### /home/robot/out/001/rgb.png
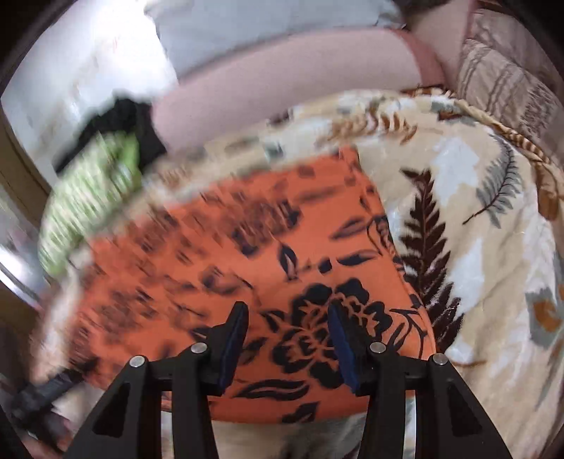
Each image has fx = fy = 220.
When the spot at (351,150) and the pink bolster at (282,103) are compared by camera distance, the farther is the pink bolster at (282,103).
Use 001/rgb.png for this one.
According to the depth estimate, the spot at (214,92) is 0.362 m from the camera.
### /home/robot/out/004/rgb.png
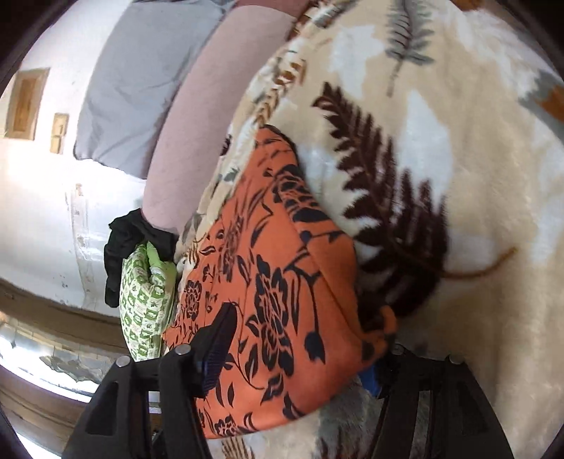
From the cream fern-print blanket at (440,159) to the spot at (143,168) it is 0.695 m.
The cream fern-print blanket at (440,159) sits 0.082 m from the camera.
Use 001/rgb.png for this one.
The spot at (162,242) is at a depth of 0.263 m.
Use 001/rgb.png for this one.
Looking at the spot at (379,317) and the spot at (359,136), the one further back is the spot at (359,136).
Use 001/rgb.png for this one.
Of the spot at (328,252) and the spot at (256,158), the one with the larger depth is the spot at (256,158).
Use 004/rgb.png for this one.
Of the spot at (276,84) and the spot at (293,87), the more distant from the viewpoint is the spot at (276,84).
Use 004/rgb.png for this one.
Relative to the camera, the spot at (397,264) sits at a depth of 0.099 m.
